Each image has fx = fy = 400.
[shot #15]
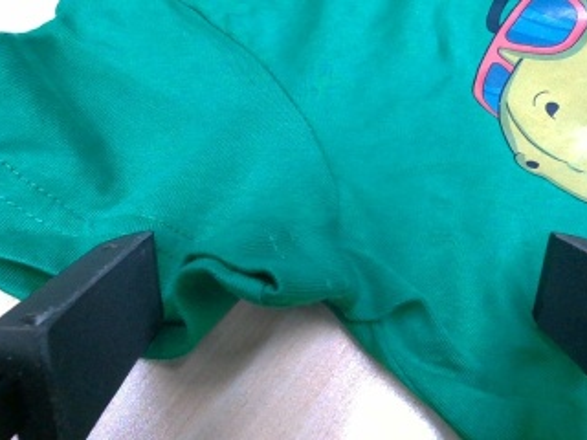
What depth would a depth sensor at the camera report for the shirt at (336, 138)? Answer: From where the picture was taken, the shirt at (336, 138) is about 10.6 centimetres away.
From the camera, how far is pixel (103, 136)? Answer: Pixel (103, 136) is at a depth of 10.8 centimetres.
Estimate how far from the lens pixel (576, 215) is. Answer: The image puts pixel (576, 215) at a depth of 9.4 centimetres.
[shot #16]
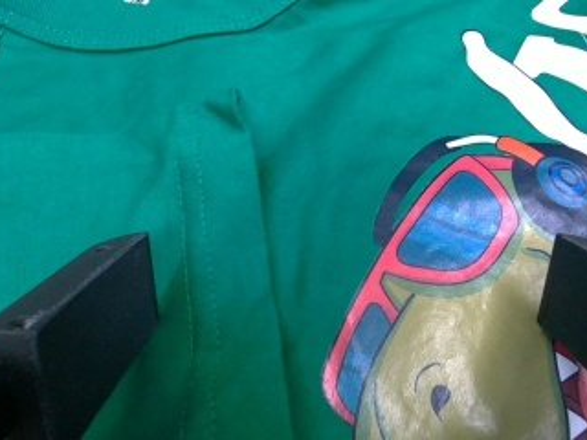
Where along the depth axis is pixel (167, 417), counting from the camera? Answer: The z-distance from the camera to pixel (167, 417) is 8.6 centimetres.
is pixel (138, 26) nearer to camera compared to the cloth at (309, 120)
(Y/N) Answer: N.
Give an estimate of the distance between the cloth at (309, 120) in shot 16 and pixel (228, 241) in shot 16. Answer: The distance of the cloth at (309, 120) in shot 16 from pixel (228, 241) in shot 16 is about 4.6 centimetres.
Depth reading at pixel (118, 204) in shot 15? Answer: Seen from the camera, pixel (118, 204) in shot 15 lies at a depth of 9.8 centimetres.
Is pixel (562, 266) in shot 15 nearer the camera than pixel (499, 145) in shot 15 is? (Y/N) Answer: Y.
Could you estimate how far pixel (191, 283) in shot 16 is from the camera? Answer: Pixel (191, 283) in shot 16 lies at roughly 10.1 centimetres from the camera.
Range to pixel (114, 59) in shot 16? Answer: Pixel (114, 59) in shot 16 has a depth from the camera of 13.8 centimetres.
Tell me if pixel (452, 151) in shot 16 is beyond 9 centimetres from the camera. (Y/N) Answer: Y.
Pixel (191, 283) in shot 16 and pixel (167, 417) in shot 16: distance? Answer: Taking depth into account, pixel (191, 283) in shot 16 and pixel (167, 417) in shot 16 are 3.0 centimetres apart.
